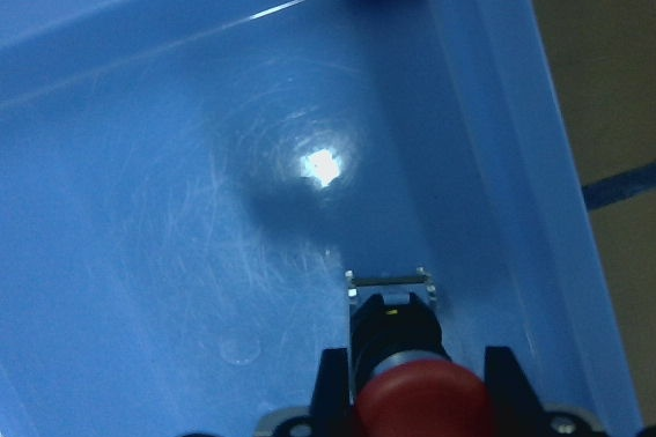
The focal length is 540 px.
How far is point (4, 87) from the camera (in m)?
0.178
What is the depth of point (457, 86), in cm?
18.3
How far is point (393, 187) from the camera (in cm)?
19.2
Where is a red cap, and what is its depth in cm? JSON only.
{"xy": [425, 410], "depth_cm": 12.3}
